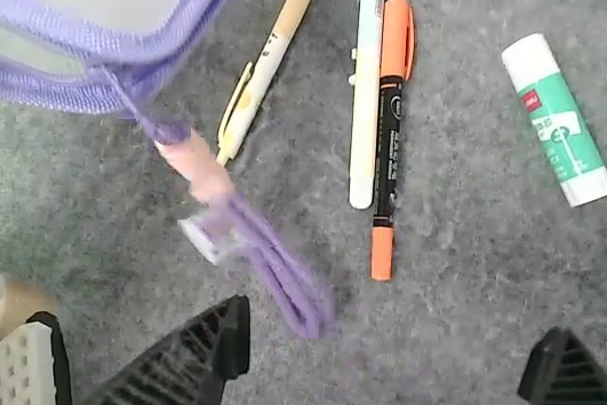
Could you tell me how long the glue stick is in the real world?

Approx. 0.084 meters

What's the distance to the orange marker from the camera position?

Approx. 0.256 meters

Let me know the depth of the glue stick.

Approx. 0.238 meters

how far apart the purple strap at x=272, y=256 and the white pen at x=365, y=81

Approx. 0.100 meters

